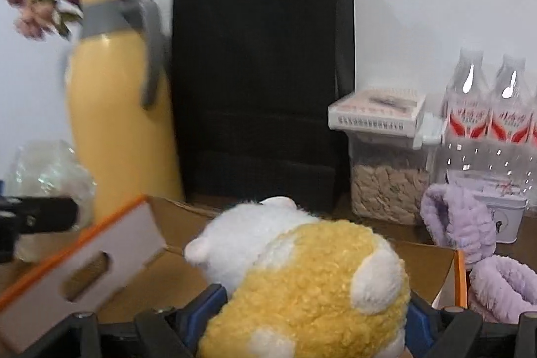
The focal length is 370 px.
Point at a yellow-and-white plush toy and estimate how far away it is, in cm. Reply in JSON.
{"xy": [314, 308], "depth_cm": 10.5}
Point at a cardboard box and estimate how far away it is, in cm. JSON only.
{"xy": [125, 267], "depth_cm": 35.2}
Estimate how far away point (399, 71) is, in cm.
51.0
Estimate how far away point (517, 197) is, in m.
0.41
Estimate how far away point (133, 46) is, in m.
0.37
